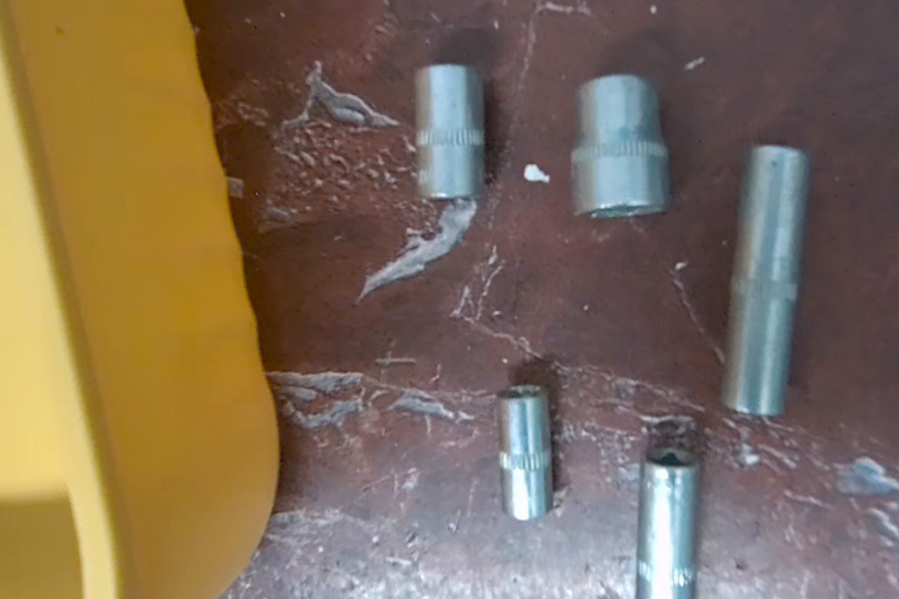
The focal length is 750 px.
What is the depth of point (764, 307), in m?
0.138
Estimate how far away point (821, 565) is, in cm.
14.9
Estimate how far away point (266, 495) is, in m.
0.163
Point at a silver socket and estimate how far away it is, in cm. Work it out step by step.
Pixel: (619, 158)
Edges: (577, 146), (664, 146)
Span in the image = 664 − 577 = 87 px
Real span ≈ 1.6 cm
Depth = focal length × real span / span in the image = 750 × 1.6 / 87 = 13.8 cm
